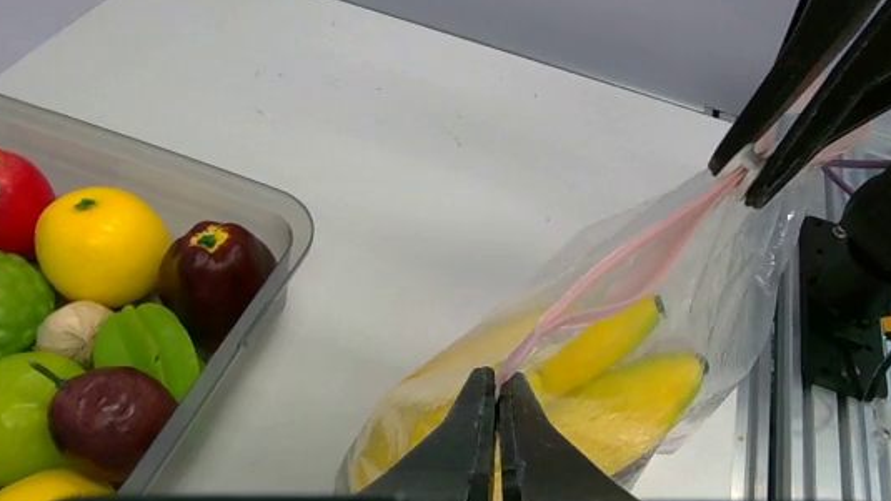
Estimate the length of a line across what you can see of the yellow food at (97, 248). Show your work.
Physical size: about 7.8 cm
Opposite edges: (79, 299), (119, 190)
Size in pixels = sqrt((119 - 79)^2 + (299 - 190)^2) = 116 px
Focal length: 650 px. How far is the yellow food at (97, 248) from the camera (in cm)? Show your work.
Distance from the camera = focal length * physical size / size in pixels = 650 * 7.8 / 116 = 43.7 cm
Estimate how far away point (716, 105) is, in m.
0.810
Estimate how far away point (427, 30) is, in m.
0.741
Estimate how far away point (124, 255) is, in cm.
42.5
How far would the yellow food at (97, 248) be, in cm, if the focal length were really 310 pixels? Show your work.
Distance from the camera = focal length * physical size / size in pixels = 310 * 7.8 / 116 = 20.8 cm
